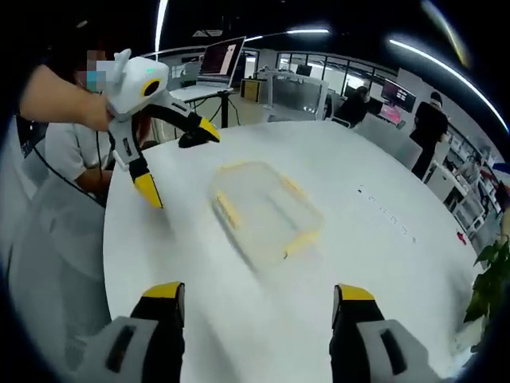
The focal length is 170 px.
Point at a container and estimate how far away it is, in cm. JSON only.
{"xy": [266, 209], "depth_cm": 31.4}
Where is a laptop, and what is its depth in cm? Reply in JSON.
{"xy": [221, 61], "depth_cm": 51.7}
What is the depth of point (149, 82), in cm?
11.9
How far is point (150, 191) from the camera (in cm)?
17.4
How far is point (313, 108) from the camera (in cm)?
101.6
